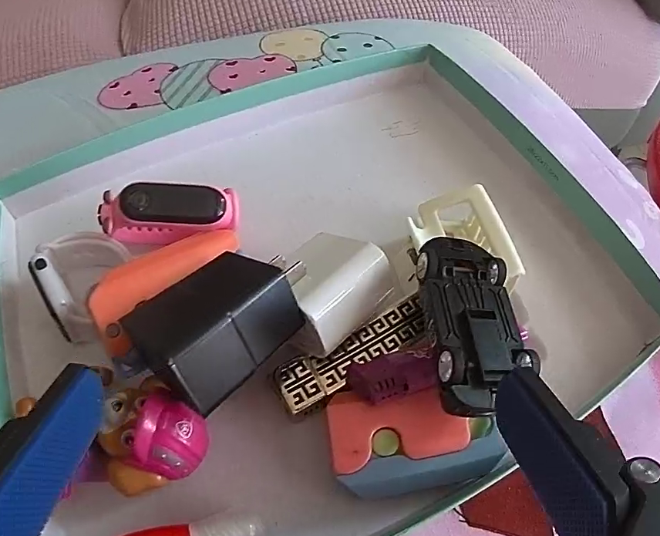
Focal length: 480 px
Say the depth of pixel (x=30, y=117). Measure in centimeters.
It's 28.8 cm away.

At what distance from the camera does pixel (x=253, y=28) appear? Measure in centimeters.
It's 41.6 cm away.

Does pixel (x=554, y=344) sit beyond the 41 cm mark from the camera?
No

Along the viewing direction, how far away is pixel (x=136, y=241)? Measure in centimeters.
About 19.5 cm from the camera.

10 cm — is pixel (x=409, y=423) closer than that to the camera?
No

